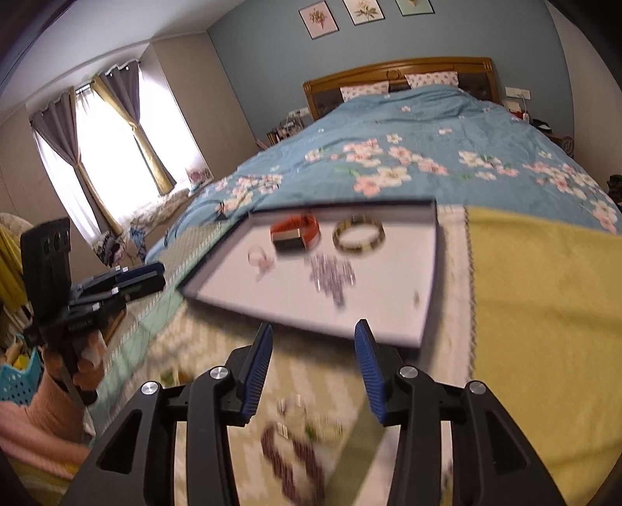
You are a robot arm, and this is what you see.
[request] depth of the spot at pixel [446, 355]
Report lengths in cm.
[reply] 14.9 centimetres.
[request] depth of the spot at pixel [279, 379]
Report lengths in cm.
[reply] 18.3 centimetres.
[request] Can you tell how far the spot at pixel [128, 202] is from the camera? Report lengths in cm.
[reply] 186.8 centimetres.
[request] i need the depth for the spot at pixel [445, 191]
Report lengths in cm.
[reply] 42.4 centimetres.
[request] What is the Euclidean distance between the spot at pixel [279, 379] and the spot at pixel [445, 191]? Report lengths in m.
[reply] 0.464 metres.
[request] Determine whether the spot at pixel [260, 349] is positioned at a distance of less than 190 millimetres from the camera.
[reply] Yes.
